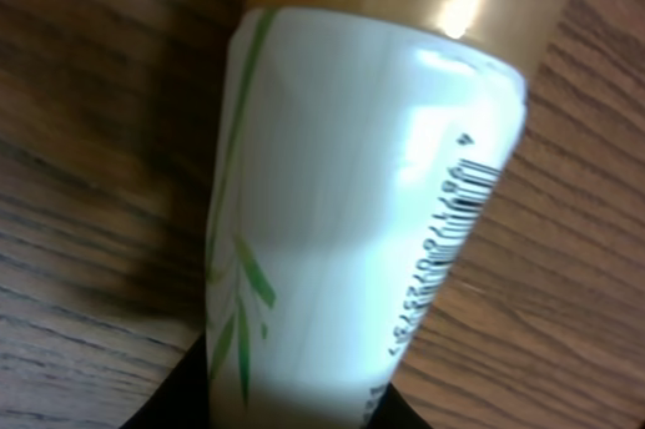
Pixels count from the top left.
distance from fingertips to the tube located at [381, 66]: 69 mm
